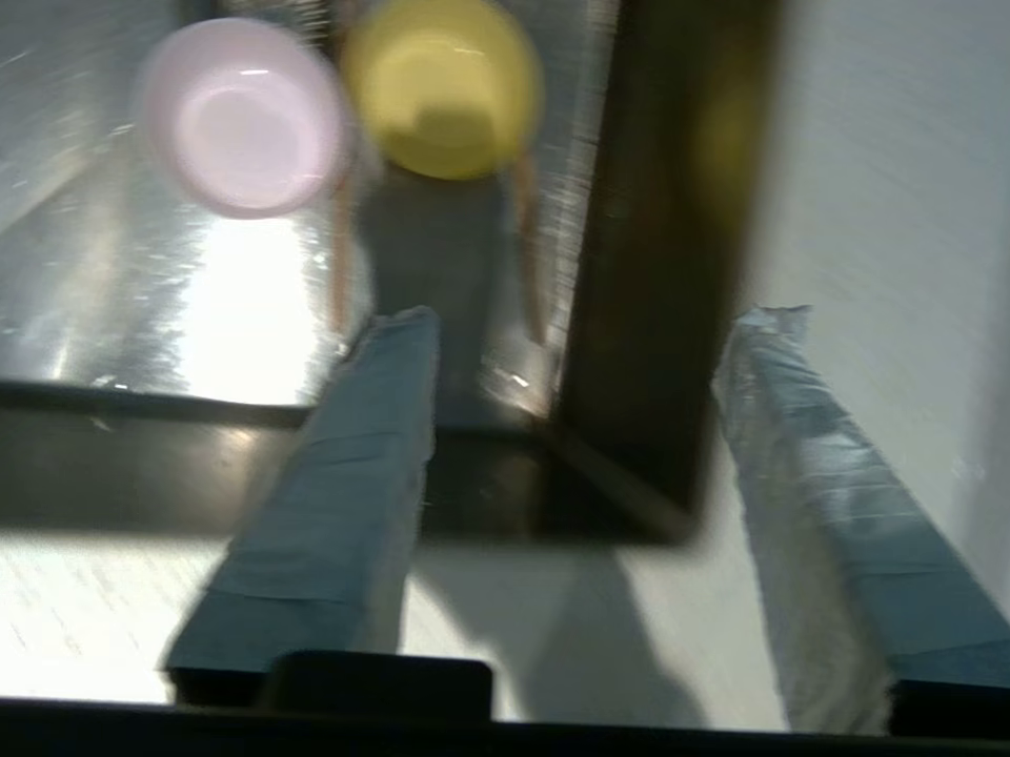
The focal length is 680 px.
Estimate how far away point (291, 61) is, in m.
0.447
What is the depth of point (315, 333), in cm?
47.9
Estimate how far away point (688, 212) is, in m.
0.384
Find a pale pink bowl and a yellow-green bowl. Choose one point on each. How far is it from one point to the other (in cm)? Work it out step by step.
Pale pink bowl: pixel (245, 117), depth ≈ 44.8 cm
Yellow-green bowl: pixel (442, 88), depth ≈ 47.0 cm
Offset in the image plane ≈ 13.1 cm
Depth offset = 47.0 - 44.8 = 2.2 cm
Total distance = sqrt(offset in the image plane^2 + depth offset^2) = sqrt(13.1^2 + 2.2^2) = 13.3 cm
